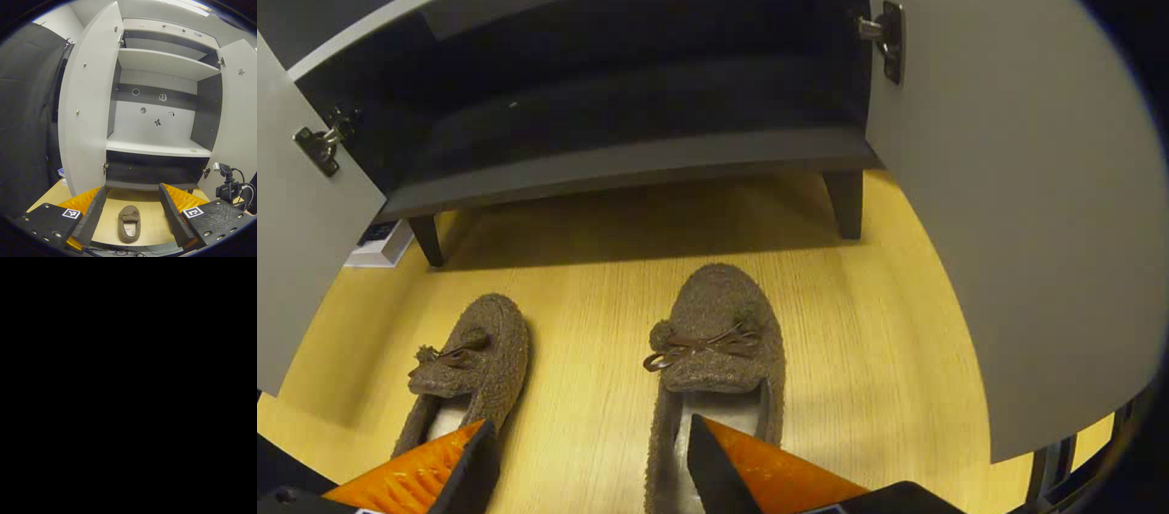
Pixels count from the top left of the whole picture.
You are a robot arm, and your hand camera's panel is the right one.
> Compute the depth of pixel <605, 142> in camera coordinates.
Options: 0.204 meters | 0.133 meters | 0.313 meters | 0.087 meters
0.313 meters
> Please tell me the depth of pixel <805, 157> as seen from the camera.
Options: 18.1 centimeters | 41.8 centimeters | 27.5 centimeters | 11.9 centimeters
27.5 centimeters
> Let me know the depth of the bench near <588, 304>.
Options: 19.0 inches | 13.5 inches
13.5 inches
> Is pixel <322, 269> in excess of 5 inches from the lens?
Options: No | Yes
Yes
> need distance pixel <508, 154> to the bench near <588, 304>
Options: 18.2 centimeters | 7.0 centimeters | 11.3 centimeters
18.2 centimeters
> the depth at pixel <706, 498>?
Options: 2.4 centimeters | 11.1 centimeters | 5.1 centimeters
11.1 centimeters
